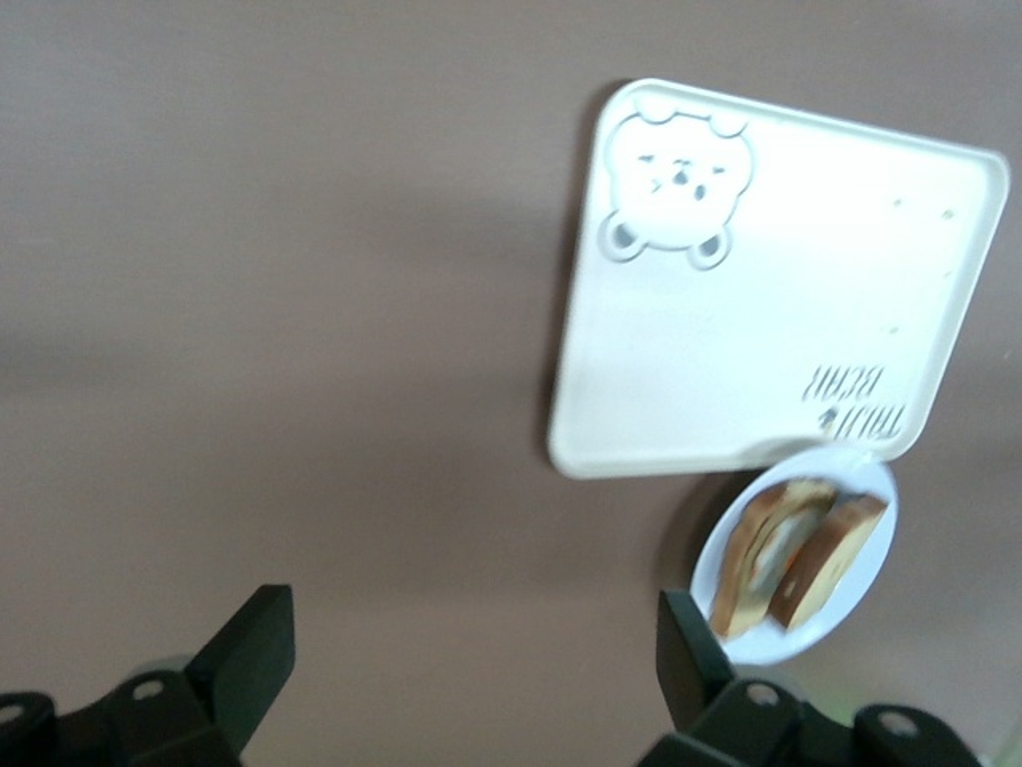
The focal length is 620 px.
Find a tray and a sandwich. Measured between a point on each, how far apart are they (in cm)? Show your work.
Tray: pixel (767, 288), depth ≈ 46.6 cm
Sandwich: pixel (799, 560), depth ≈ 50.6 cm
Offset in the image plane ≈ 22.1 cm
Depth offset = 50.6 − 46.6 = 4.0 cm
Distance = √(offset in the image plane² + depth offset²) = √(22.1² + 4.0²) = 22.5 cm
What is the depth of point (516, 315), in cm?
40.7
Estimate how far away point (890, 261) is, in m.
0.500
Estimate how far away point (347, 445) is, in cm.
39.7
